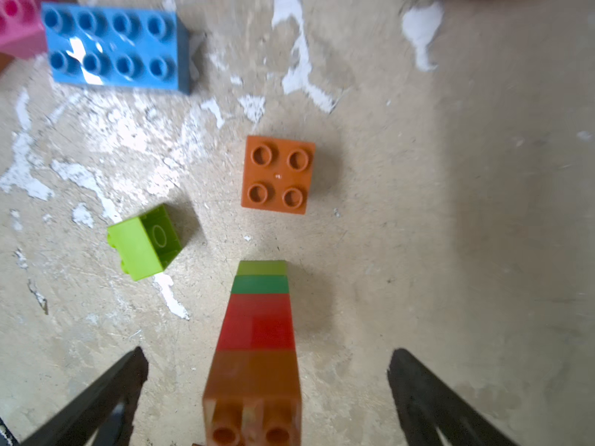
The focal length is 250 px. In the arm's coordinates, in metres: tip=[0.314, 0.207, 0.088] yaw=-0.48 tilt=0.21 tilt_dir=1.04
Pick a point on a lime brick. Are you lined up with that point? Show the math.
Lime brick: pixel (250, 267)
Where the gripper would land: (266, 365)
Error right in the image ≈ -0.009 m
Error up in the image ≈ 0.007 m
Image right, in the arm's axes = (cos(yaw), sin(yaw)) = (cos(-0.48), sin(-0.48)) = (0.887, -0.462)
Image up, in the arm's axes = (-sin(yaw), cos(yaw)) = (0.462, 0.887)
Move = error right × image right + error up × image up = -0.009 × (0.887, -0.462) + 0.007 × (0.462, 0.887) = (-0.005, 0.010) m
Goal = tip + move = (0.314, 0.207) + (-0.005, 0.010) = (0.309, 0.217) m
Length of the move = √((-0.005)² + 0.010²) = 0.011 m
Lined up (within 0.02 m)? 0.011 < 0.02, so yes
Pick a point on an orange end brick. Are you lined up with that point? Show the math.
Orange end brick: pixel (277, 160)
Where the gripper would land: (266, 365)
Error right in the image ≈ 0.005 m
Error up in the image ≈ 0.069 m
Image right, in the arm's axes = (cos(yaw), sin(yaw)) = (cos(-0.48), sin(-0.48)) = (0.887, -0.462)
Image up, in the arm's axes = (-sin(yaw), cos(yaw)) = (0.462, 0.887)
Move = error right × image right + error up × image up = 0.005 × (0.887, -0.462) + 0.069 × (0.462, 0.887) = (0.036, 0.059) m
Goal = tip + move = (0.314, 0.207) + (0.036, 0.059) = (0.350, 0.266) m
Length of the move = √(0.036² + 0.059²) = 0.069 m
Lined up (within 0.02 m)? 0.069 ≥ 0.02, so no
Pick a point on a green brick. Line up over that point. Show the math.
Green brick: pixel (144, 237)
Where the gripper would land: (266, 365)
Error right in the image ≈ -0.064 m
Error up in the image ≈ 0.031 m
Image right, in the arm's axes = (cos(yaw), sin(yaw)) = (cos(-0.48), sin(-0.48)) = (0.887, -0.462)
Image up, in the arm's axes = (-sin(yaw), cos(yaw)) = (0.462, 0.887)
Move = error right × image right + error up × image up = -0.064 × (0.887, -0.462) + 0.031 × (0.462, 0.887) = (-0.042, 0.057) m
Goal = tip + move = (0.314, 0.207) + (-0.042, 0.057) = (0.272, 0.264) m
Length of the move = √((-0.042)² + 0.057²) = 0.071 m
Lined up before moving (within 0.02 m)? 0.071 ≥ 0.02, so no
